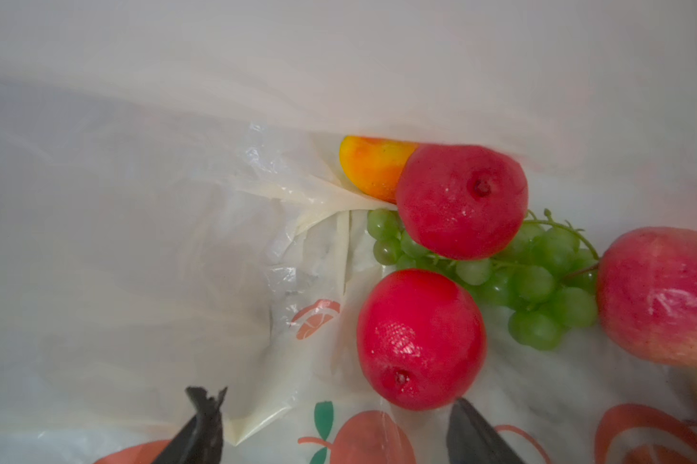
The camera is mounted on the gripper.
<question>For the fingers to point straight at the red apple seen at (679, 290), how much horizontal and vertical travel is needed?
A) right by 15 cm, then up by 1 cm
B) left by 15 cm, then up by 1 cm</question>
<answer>A) right by 15 cm, then up by 1 cm</answer>
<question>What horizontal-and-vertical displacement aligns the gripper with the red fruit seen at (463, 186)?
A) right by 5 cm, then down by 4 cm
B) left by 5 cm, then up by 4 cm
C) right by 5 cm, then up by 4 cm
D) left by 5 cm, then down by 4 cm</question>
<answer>C) right by 5 cm, then up by 4 cm</answer>
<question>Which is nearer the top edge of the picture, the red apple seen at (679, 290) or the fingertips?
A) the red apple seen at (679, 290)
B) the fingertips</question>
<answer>A) the red apple seen at (679, 290)</answer>
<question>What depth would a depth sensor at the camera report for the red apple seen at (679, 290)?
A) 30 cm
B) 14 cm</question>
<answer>B) 14 cm</answer>
